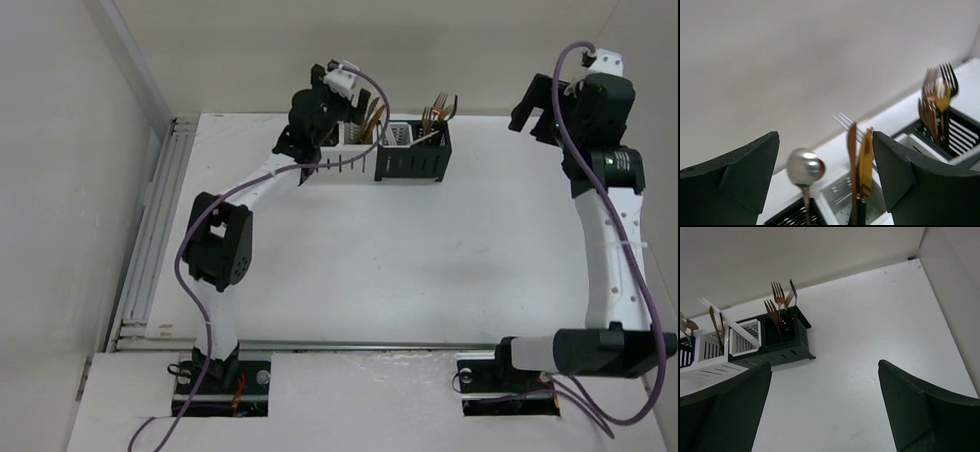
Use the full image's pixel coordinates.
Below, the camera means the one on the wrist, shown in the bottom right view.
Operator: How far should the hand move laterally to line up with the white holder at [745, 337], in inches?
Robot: 8.5 in left
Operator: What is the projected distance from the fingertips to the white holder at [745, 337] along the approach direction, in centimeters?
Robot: 23.7 cm
